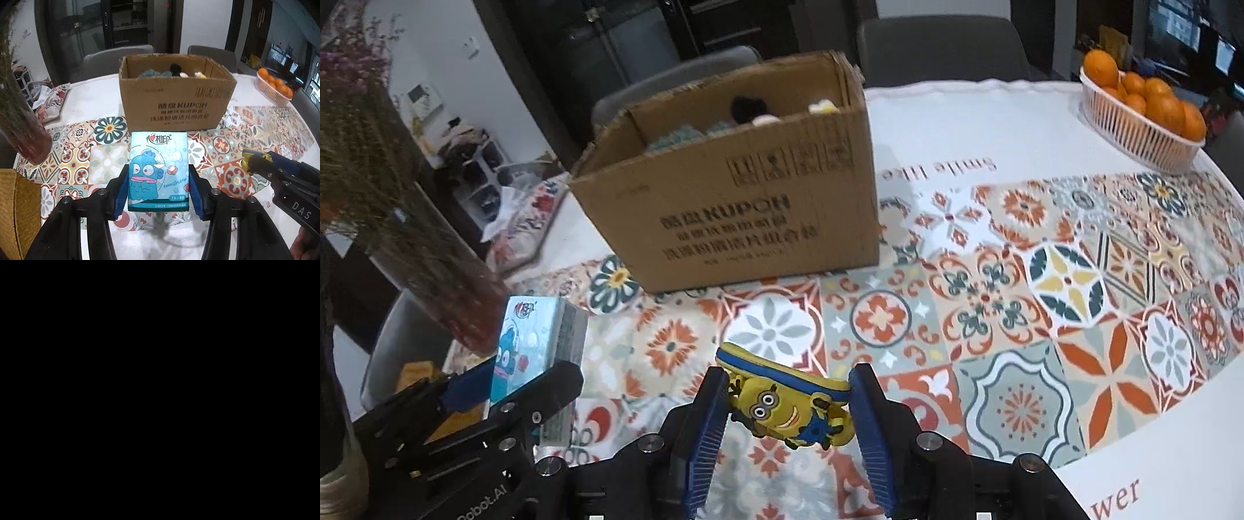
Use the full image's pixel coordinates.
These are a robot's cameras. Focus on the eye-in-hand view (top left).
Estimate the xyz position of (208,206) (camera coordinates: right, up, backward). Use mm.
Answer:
(30, -46, -65)

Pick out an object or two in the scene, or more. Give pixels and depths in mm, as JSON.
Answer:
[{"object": "light-blue tissue pack", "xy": [158, 172], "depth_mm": 99}, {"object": "floral cloth pouch", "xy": [53, 101], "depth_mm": 337}, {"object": "open cardboard box", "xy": [177, 105], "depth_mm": 249}]

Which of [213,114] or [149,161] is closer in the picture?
[149,161]

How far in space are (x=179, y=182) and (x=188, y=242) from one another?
0.176 m

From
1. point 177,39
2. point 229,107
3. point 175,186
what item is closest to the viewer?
point 175,186

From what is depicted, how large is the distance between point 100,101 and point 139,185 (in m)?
0.388

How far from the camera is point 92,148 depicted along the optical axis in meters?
0.284

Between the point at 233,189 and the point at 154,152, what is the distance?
0.232 meters

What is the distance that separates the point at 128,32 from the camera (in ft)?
7.562

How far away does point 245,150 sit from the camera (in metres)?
0.133

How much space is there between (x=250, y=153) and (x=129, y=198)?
14.1 centimetres

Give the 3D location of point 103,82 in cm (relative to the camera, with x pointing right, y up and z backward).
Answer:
(-24.0, 20.5, -48.8)

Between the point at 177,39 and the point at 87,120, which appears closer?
the point at 87,120

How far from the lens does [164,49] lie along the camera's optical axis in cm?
139.9

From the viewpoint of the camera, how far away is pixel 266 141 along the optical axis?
31.0cm

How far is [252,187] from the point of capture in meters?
0.225

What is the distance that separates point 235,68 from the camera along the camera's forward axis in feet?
2.190

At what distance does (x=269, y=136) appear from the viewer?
0.325 m
